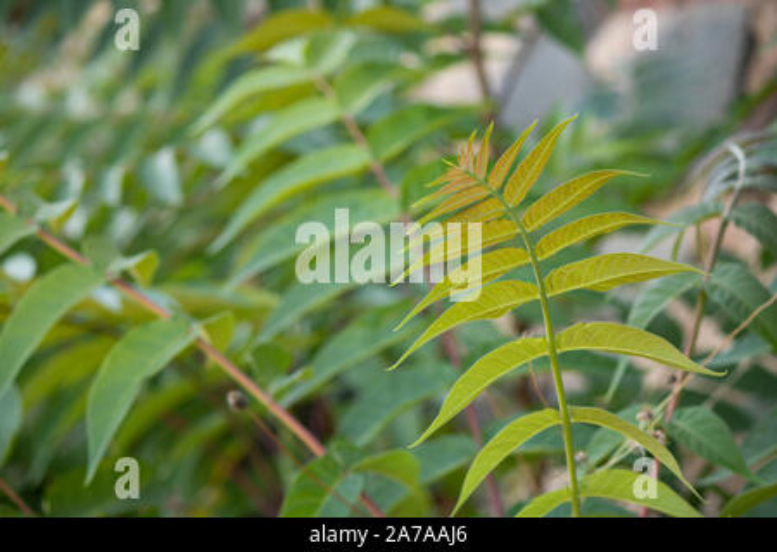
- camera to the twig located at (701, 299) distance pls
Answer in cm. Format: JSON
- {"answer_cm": 71}
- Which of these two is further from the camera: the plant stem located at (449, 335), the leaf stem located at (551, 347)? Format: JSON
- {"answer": "plant stem"}
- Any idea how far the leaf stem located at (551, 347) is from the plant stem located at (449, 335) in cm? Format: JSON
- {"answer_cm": 33}
